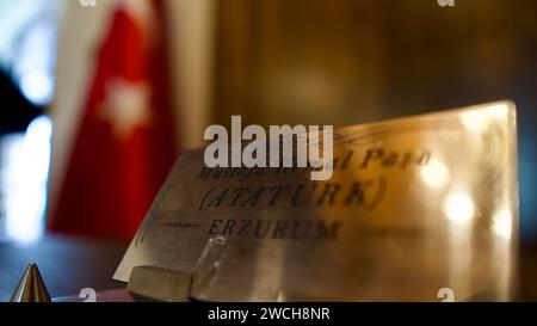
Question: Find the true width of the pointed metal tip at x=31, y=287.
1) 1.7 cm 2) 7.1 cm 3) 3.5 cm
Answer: 1

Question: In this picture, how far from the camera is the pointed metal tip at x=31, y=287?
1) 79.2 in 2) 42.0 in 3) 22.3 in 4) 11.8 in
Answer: 4

